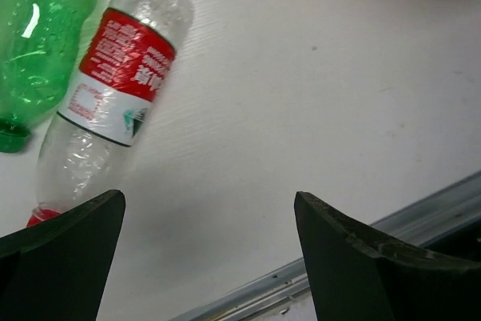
Q: In image terms, which way, left or right, should the gripper shift to go from the green bottle @ [37, 40] over to the red-labelled bottle @ [121, 72]?
A: right
Q: If the gripper must move toward the green bottle @ [37, 40], should it shift left or right in this view?
A: left
Q: Is the horizontal gap from the red-labelled bottle @ [121, 72] to the right edge bigger than half the image width?
A: yes
